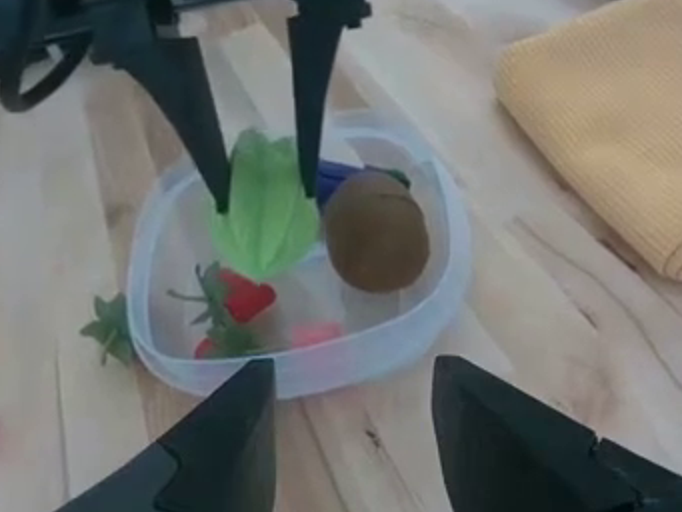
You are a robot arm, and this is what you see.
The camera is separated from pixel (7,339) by 38.6 cm.
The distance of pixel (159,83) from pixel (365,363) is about 14.0 cm.
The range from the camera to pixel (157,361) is 29.0 cm.
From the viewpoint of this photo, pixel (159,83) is 23.7 cm away.
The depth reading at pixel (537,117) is 39.4 cm.
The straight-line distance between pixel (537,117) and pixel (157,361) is 25.9 cm.
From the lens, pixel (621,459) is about 7.1 cm away.
